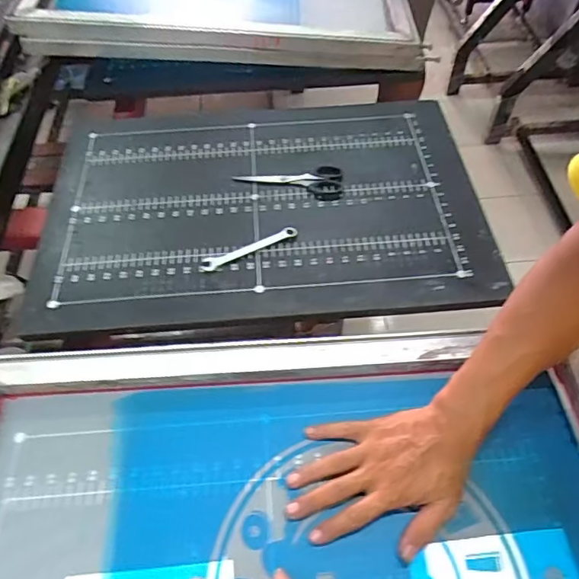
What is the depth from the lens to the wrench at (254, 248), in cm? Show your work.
Edges: (199, 268), (297, 232)
True span across the view ~ 13.4 cm
Span in pixels = sqrt((297 - 199)**2 + (268 - 232)**2) = 104 px
Focal length ~ 490 px
Depth = focal length * true span / span in pixels = 490 * 13.4 / 104 = 63.1 cm
